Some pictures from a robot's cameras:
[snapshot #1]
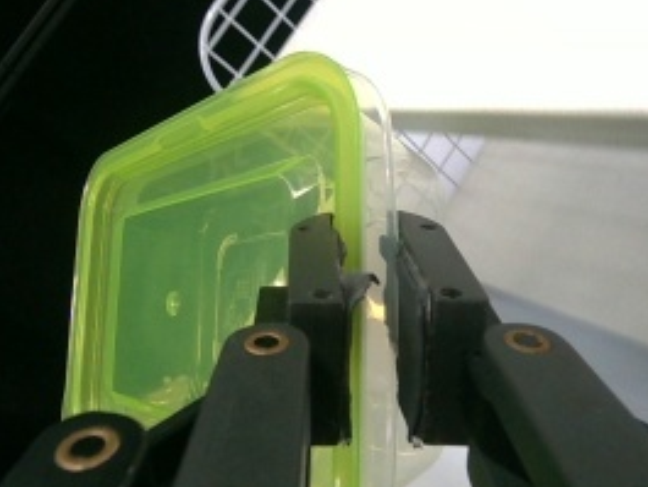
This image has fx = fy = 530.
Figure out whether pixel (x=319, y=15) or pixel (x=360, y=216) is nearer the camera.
pixel (x=360, y=216)
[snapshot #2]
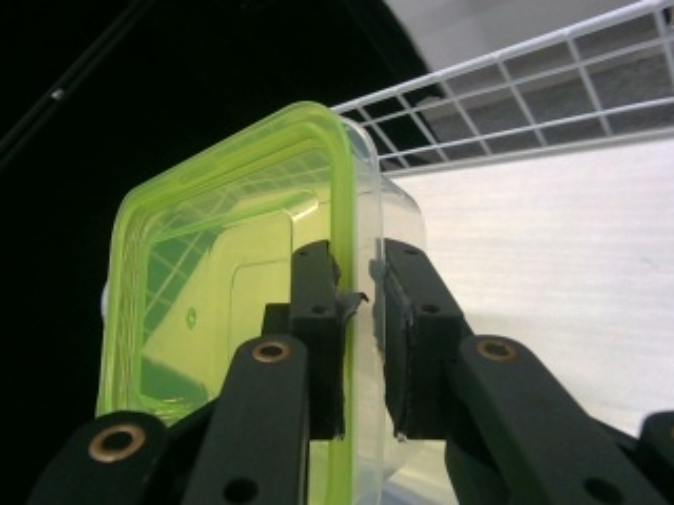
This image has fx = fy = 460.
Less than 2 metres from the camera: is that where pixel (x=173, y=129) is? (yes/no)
yes
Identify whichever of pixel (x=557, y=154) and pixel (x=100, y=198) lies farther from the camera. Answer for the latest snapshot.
pixel (x=100, y=198)
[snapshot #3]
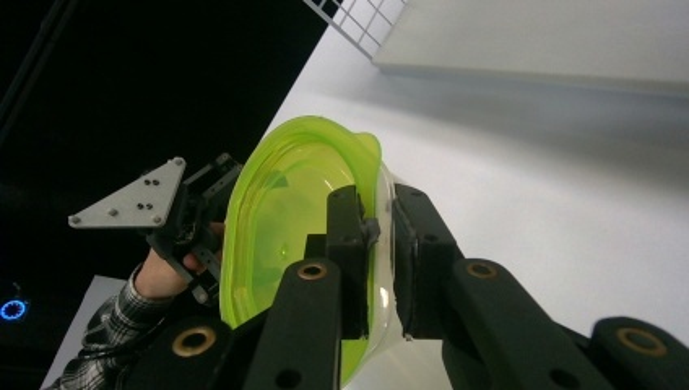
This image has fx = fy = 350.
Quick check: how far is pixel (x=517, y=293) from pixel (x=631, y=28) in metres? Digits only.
0.191
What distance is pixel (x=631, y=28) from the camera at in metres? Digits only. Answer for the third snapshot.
0.179
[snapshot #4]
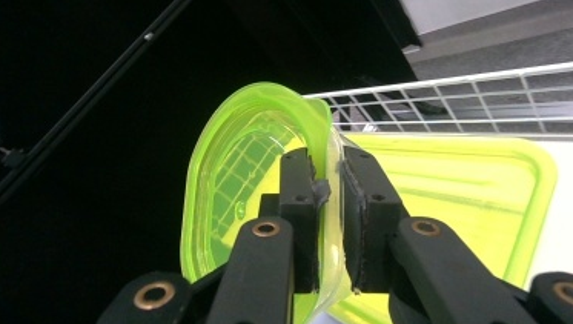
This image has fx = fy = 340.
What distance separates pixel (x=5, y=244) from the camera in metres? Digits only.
0.934
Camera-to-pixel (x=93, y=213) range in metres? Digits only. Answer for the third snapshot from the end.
1.097
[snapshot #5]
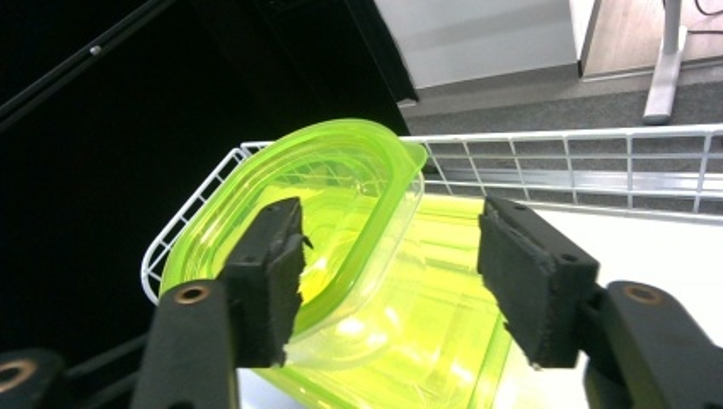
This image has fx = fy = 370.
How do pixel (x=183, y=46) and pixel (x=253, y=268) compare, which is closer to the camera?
pixel (x=253, y=268)
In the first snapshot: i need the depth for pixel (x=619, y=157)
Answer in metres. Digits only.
0.340
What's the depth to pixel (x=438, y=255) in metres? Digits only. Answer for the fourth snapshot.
0.063
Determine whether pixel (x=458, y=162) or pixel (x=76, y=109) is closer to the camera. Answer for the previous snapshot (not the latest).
pixel (x=458, y=162)
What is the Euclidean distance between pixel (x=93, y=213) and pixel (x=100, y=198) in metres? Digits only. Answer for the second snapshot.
0.040
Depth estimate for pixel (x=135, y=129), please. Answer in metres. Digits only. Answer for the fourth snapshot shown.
1.103
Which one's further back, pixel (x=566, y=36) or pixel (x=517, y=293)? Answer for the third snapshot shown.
pixel (x=566, y=36)
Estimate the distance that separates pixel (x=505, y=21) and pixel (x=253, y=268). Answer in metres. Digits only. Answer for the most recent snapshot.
1.720
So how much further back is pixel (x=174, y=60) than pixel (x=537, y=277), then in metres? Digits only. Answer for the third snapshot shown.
0.850
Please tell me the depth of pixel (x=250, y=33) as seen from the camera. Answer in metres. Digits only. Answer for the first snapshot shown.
1.184
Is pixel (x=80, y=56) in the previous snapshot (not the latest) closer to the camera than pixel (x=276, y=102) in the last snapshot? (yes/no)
yes
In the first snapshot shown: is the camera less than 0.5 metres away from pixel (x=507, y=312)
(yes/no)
yes
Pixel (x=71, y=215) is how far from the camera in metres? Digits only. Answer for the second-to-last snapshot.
1.023
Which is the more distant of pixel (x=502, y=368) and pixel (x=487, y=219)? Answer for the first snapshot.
pixel (x=487, y=219)
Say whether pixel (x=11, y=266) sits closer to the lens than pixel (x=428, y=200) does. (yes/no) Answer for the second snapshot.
no
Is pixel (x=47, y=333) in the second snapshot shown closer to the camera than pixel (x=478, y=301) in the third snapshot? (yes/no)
no
